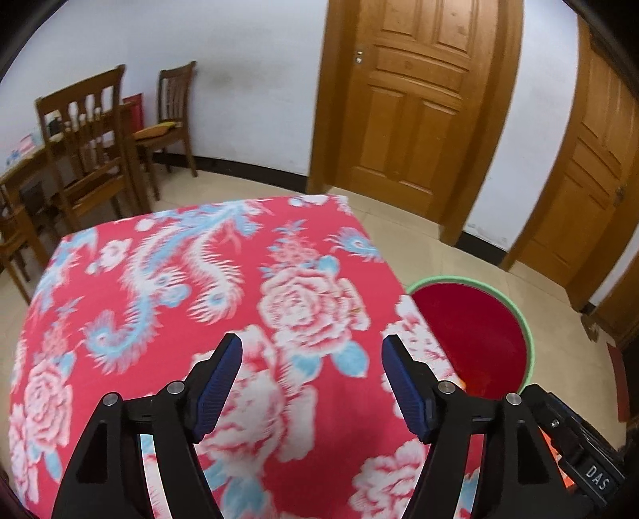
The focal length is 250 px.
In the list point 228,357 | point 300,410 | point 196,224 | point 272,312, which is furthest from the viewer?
point 196,224

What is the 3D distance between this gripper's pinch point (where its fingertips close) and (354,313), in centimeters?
13.8

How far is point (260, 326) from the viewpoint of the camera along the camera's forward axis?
9.40 inches

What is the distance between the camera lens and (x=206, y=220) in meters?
0.355

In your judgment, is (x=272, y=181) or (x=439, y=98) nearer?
(x=439, y=98)

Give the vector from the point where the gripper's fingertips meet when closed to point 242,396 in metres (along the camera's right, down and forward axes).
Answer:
(-0.061, 0.071, 0.056)

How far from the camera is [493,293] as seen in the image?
13.15 inches

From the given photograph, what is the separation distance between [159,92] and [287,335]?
81.77 inches

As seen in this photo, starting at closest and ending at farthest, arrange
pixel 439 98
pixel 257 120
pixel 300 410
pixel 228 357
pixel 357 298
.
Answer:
1. pixel 228 357
2. pixel 300 410
3. pixel 357 298
4. pixel 439 98
5. pixel 257 120

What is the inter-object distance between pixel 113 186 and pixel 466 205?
1776 mm

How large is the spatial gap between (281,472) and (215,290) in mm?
200

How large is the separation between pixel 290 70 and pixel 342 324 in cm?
142.2

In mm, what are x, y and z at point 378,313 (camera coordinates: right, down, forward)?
(71, 44, 264)

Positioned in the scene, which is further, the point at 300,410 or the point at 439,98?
the point at 439,98

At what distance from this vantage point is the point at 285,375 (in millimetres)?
206

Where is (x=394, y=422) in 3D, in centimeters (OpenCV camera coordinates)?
(7.1, 13.1, 18.0)

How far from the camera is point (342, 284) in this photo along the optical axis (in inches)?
11.38

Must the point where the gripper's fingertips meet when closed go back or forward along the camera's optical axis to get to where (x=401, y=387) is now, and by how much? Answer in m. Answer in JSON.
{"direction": "back", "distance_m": 0.042}

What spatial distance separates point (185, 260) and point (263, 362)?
17.6 centimetres

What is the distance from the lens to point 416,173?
4.437 feet

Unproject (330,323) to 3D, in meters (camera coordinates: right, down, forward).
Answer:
(0.018, 0.052, 0.250)

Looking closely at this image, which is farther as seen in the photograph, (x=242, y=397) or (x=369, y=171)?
(x=369, y=171)

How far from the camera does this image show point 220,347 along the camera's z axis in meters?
0.099

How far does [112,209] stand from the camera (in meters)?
1.324

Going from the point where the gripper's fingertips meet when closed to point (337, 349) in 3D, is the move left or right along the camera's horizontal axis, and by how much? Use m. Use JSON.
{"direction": "right", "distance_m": 0.023}

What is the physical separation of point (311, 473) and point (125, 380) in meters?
0.191

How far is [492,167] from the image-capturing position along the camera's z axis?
0.931 meters
